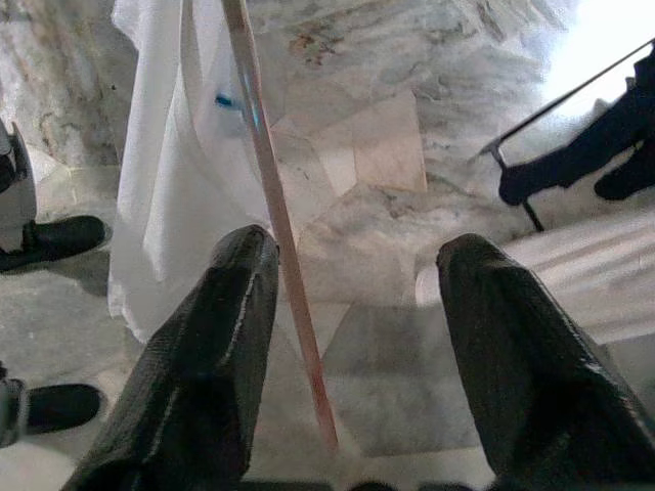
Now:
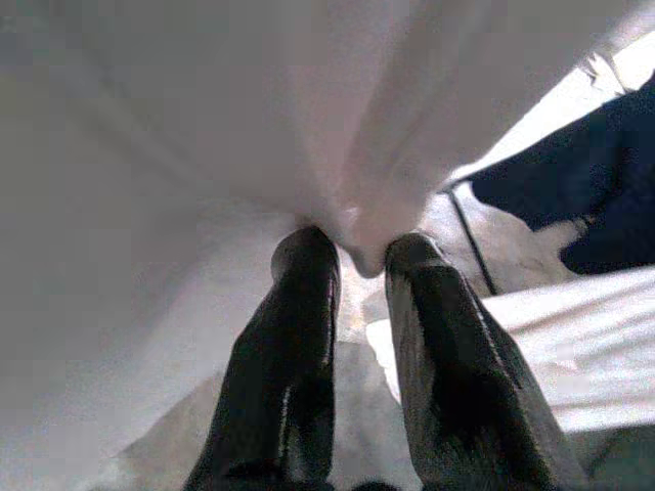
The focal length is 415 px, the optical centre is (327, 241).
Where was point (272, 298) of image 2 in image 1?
on the gripper
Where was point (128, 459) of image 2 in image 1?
hidden
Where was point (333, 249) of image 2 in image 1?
on the gripper
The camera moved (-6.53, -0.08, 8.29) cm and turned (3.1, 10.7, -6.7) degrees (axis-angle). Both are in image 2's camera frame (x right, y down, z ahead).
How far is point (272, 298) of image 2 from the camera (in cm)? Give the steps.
In image 1: it moves with the camera, so can't triangulate
Depth ≈ 6.9 cm
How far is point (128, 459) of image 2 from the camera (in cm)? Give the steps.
In image 1: hidden, so can't triangulate
Depth ≈ 60.5 cm
